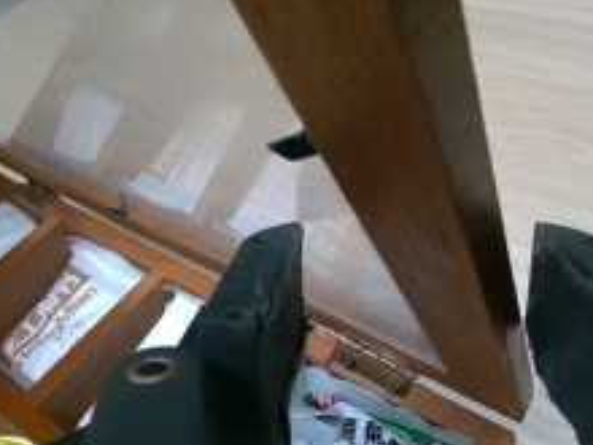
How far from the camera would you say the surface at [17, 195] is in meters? About 0.267m from the camera.
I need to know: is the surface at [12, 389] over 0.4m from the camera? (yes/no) no
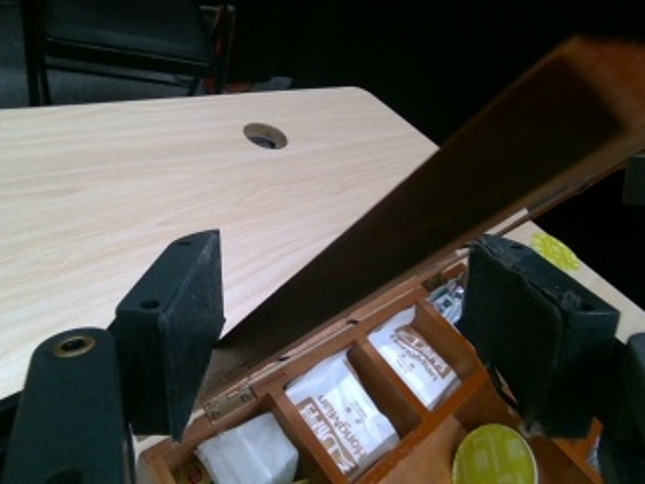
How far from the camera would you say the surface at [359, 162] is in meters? About 0.506m from the camera.
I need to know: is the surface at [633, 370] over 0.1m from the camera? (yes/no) no
